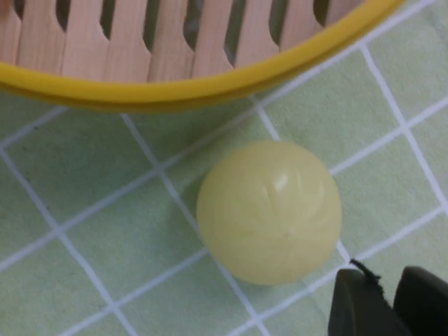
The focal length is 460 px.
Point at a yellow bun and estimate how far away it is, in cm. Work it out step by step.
Position in the image: (269, 202)
Endpoints: (229, 154), (311, 271)
Size in pixels = √((311 − 229)² + (271 − 154)²) = 143 px
Real size ≈ 5.0 cm
Distance from the camera = focal length × real size / size in pixels = 460 × 5.0 / 143 = 16.1 cm
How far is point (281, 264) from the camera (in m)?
0.158
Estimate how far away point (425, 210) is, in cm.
19.3
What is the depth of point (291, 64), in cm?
11.6
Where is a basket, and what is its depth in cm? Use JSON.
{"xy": [109, 55], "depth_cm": 14.8}
